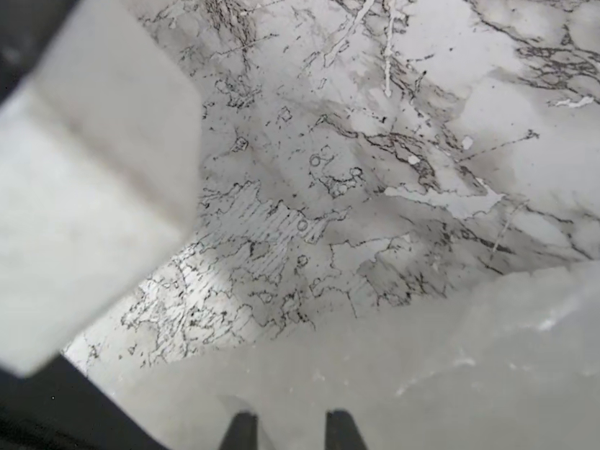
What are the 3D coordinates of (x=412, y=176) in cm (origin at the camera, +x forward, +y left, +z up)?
(22.2, -5.1, 2.2)

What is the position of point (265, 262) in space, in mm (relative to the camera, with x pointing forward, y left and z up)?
(238, 17, -16)

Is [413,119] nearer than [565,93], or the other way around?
[565,93]

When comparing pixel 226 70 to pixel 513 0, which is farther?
pixel 226 70

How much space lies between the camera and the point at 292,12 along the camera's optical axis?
0.28 m

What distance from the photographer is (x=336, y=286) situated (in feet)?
0.72

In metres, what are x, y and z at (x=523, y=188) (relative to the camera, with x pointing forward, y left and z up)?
(0.202, -0.092, 0.015)

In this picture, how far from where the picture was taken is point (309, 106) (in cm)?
25.6

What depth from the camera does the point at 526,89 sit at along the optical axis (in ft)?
0.70

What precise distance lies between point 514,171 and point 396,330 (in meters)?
0.08

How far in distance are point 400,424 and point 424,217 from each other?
0.257ft

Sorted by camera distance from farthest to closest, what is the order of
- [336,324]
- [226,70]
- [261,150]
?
[226,70], [261,150], [336,324]

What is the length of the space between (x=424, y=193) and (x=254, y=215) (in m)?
0.09

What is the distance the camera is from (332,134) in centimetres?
24.5

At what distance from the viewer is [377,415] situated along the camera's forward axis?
20.0 centimetres

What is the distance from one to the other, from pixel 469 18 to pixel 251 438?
215 millimetres

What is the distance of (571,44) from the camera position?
21.0 centimetres

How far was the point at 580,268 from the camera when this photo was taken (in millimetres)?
186

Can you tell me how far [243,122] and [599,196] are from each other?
17.4cm

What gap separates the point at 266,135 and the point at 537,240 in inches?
5.55

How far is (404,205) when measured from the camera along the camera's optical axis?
0.720ft

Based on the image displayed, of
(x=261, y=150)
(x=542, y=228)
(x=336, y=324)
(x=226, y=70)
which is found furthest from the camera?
(x=226, y=70)
